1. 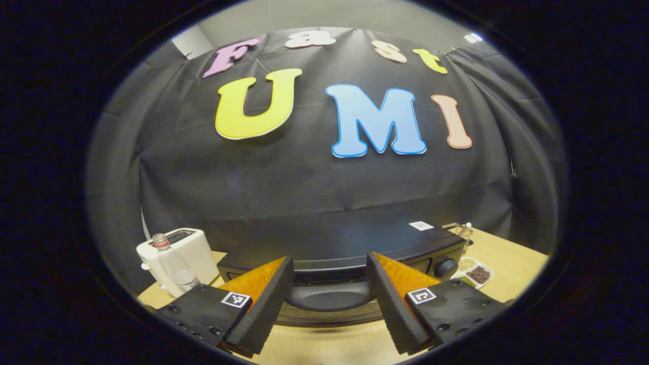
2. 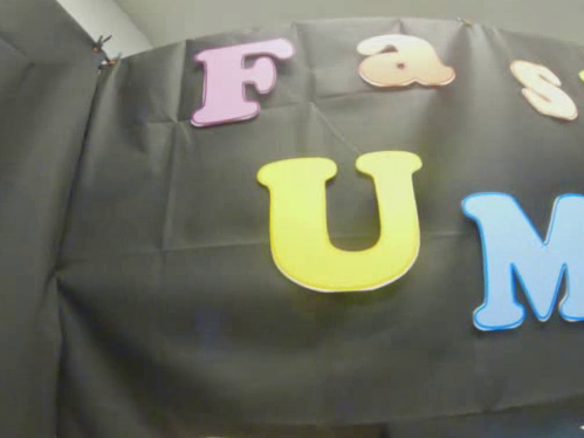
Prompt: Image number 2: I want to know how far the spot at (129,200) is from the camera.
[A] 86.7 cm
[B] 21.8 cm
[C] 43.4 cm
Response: [A]

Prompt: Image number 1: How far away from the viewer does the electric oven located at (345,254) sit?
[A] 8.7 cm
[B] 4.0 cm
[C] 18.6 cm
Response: [C]

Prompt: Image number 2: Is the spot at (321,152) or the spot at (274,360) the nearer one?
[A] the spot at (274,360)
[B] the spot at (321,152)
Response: [A]

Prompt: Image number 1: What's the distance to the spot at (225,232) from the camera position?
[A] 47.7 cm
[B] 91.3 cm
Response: [A]

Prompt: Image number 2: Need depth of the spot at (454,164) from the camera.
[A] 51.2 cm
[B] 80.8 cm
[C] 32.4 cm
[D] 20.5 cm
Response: [B]

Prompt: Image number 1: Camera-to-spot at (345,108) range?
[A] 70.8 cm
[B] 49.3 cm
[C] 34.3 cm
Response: [B]

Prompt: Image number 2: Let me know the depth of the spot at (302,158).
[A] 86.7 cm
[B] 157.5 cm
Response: [A]

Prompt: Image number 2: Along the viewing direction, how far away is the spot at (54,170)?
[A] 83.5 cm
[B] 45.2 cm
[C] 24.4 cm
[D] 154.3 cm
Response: [A]

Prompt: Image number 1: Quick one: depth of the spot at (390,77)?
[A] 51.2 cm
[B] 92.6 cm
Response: [A]

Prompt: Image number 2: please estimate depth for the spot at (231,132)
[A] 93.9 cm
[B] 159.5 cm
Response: [A]

